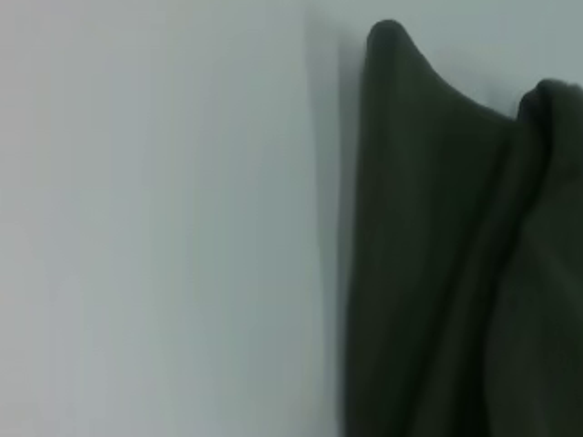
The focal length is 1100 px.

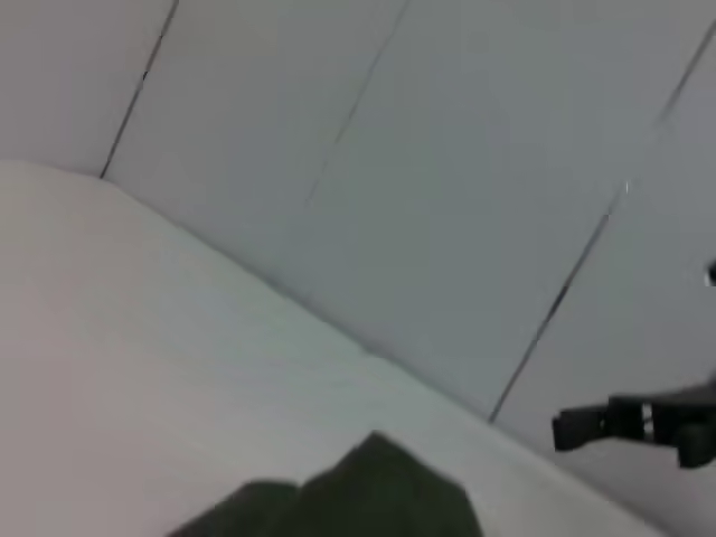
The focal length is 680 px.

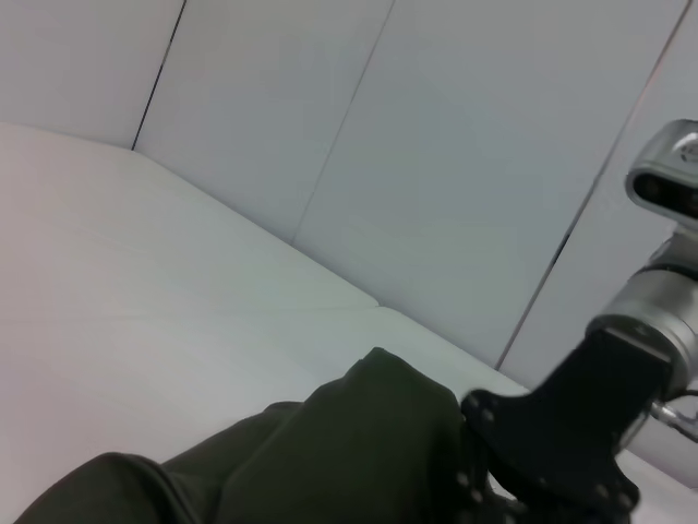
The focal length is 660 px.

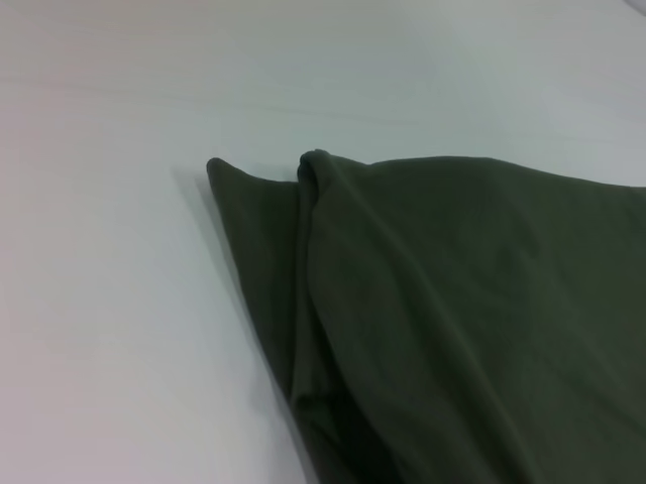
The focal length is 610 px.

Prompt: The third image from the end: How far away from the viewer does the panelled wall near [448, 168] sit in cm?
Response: The depth is 92.3 cm.

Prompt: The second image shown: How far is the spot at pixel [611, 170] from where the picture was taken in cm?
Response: The spot at pixel [611, 170] sits about 82.9 cm away.

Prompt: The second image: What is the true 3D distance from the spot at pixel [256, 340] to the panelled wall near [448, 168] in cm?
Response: Straight line: 35.9 cm.

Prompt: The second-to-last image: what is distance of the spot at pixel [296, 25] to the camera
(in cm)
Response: That's 108.2 cm.

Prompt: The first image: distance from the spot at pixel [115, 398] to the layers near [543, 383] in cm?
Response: My estimate is 9.2 cm.

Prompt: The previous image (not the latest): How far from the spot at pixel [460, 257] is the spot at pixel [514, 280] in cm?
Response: The distance is about 8.3 cm.

